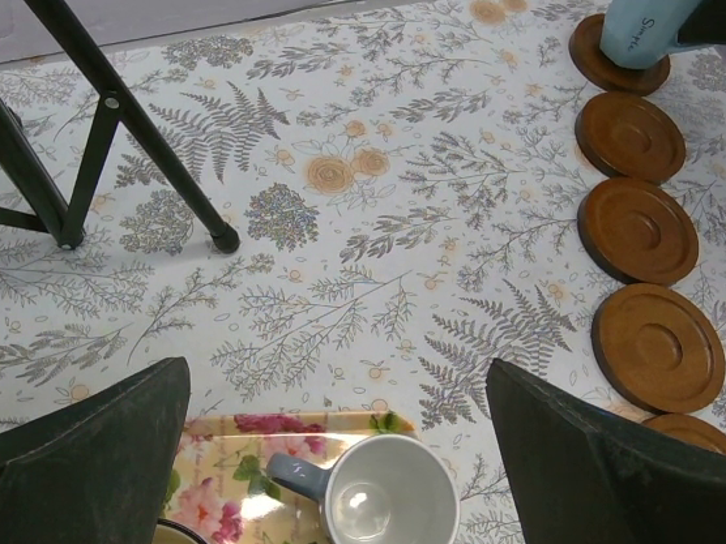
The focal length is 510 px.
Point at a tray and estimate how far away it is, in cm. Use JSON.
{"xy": [221, 495], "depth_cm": 32.2}
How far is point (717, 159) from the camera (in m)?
0.514
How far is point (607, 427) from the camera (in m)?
0.093
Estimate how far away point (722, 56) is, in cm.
58.2
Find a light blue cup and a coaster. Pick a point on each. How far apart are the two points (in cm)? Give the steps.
Light blue cup: pixel (643, 21), depth ≈ 47.9 cm
Coaster: pixel (657, 345), depth ≈ 41.1 cm
Gap in the image plane ≈ 30.3 cm
Depth gap = 47.9 - 41.1 = 6.8 cm
Total distance = √(gap in the image plane² + depth gap²) = √(30.3² + 6.8²) = 31.1 cm
